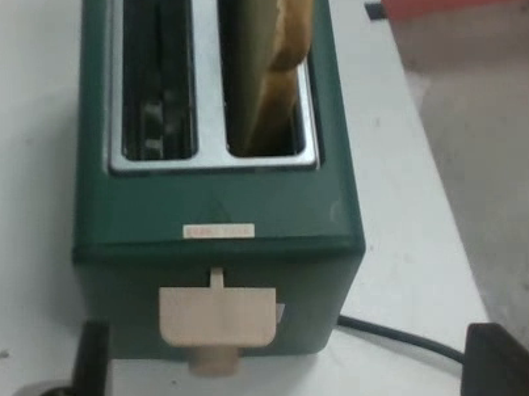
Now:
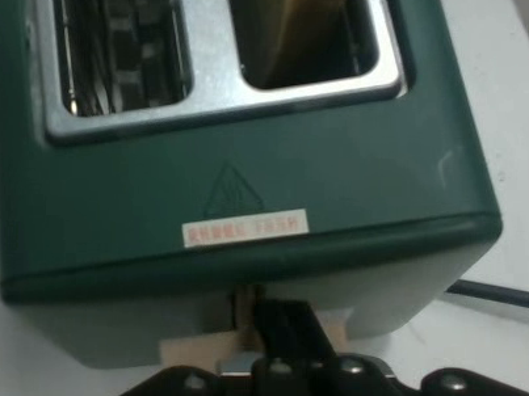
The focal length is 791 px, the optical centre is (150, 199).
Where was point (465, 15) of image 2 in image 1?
[393, 144]
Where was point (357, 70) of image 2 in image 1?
[295, 152]
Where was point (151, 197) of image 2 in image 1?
[167, 209]
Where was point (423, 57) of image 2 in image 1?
[330, 148]
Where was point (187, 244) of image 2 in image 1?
[185, 236]
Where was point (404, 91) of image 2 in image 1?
[318, 166]
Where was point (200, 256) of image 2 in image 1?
[191, 243]
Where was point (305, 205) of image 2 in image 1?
[254, 221]
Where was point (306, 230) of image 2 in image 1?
[253, 235]
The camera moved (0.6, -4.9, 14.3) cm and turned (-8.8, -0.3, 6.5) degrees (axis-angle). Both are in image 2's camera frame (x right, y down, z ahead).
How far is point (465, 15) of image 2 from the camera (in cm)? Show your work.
Same point in image 1: (393, 144)
Lens distortion: small
With the camera's turn undone = (393, 144) rotated by (8.8, 0.3, -6.5) degrees = (389, -9)
Disparity in x = 389 − 465 = -76 px
Pixels from centre = 389 − 150 = 239 px
Depth = (focal length × move right − pixels from centre × move ahead) / disparity = (791 × 0.6 − 239 × 14.3) / (-76) = (474.6 − 3417.7) / (-76) = -2943.1 / (-76) = 38.7 cm
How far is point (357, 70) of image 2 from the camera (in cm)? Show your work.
Same point in image 1: (295, 152)
Lens distortion: small
With the camera's turn undone = (295, 152) rotated by (8.8, 0.3, -6.5) degrees = (289, 11)
Disparity in x = 289 − 357 = -68 px
Pixels from centre = 289 − 150 = 139 px
Depth = (focal length × move right − pixels from centre × move ahead) / disparity = (791 × 0.6 − 139 × 14.3) / (-68) = (474.6 − 1987.7) / (-68) = -1513.1 / (-68) = 22.3 cm
